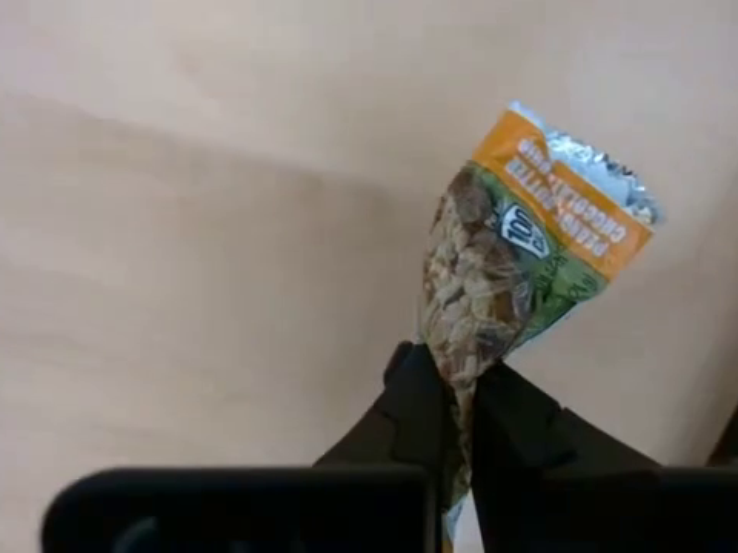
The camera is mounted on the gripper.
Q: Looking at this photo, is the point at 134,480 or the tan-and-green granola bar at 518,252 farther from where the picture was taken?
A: tan-and-green granola bar at 518,252
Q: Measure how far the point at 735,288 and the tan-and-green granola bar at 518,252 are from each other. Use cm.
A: 11.7
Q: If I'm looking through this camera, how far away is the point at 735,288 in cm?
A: 15.3
